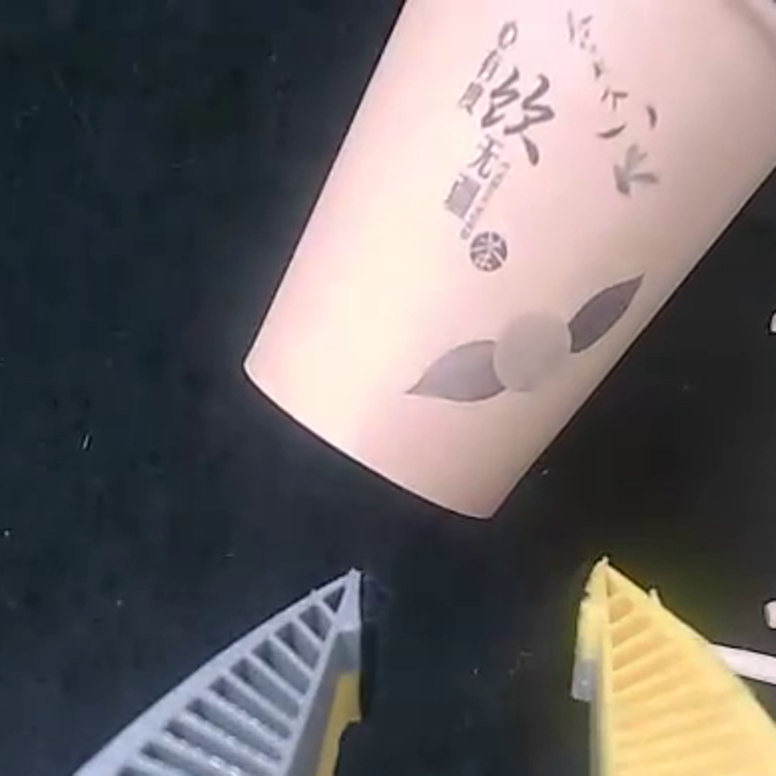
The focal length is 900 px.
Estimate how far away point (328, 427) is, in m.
0.14
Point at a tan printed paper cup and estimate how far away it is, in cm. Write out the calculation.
Location: (525, 240)
Endpoints: (374, 74), (655, 313)
Size in the image = sqrt((655 - 374)^2 + (313 - 74)^2) = 369 px
Physical size ≈ 5.9 cm
Distance from the camera = focal length * physical size / size in the image = 900 * 5.9 / 369 = 14.4 cm
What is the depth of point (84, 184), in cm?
20.1
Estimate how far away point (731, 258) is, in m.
0.19
